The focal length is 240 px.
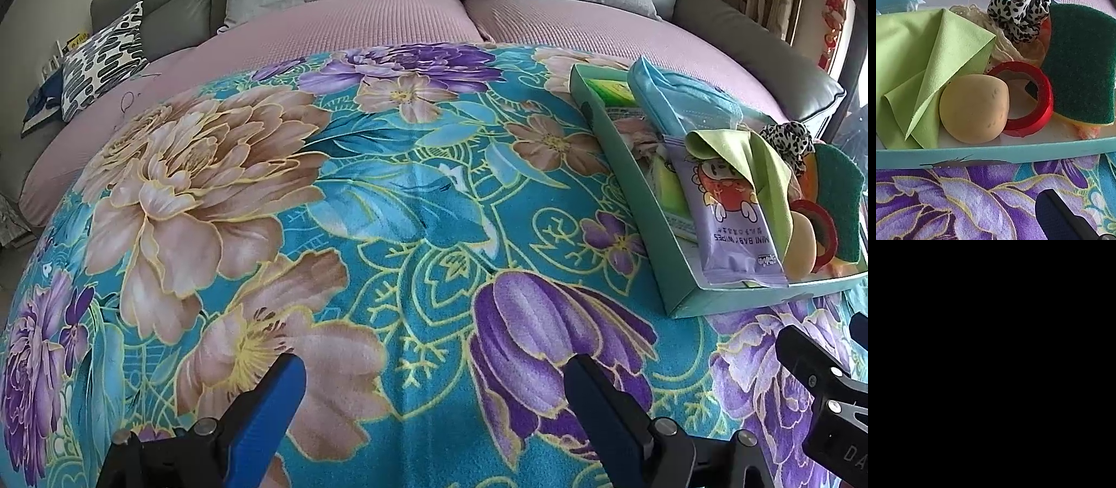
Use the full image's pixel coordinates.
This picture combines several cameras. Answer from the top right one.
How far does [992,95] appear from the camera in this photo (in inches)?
6.03

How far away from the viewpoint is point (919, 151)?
0.124m

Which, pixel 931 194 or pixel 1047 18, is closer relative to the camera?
pixel 931 194

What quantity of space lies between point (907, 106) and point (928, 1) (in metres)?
0.184

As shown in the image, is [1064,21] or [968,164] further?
[1064,21]

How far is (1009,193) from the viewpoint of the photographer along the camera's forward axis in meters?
0.161

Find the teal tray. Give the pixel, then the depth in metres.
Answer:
[1008,155], 0.150 metres

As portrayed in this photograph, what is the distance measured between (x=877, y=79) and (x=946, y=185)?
8.4cm

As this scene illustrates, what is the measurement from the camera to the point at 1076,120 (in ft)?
0.571

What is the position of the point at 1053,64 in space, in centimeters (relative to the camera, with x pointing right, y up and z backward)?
(4.6, 4.3, -17.8)

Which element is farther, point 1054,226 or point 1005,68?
point 1005,68

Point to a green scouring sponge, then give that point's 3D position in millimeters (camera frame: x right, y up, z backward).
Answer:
(1083, 65), at (70, 41, -173)

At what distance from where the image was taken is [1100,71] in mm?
170

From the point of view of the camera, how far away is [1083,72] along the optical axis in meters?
0.172

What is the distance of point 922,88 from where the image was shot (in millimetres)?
139

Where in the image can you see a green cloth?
(921,53)

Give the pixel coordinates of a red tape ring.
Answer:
[1028,100]

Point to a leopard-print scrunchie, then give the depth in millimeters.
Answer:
(1020, 12), 177 millimeters

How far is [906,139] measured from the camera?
15.1cm

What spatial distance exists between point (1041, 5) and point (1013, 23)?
0.100 ft

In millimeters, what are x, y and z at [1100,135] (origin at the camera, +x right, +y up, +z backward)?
(95, -13, -196)

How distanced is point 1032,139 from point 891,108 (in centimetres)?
10.7

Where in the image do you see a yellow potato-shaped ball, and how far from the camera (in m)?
[974, 109], 0.150 m
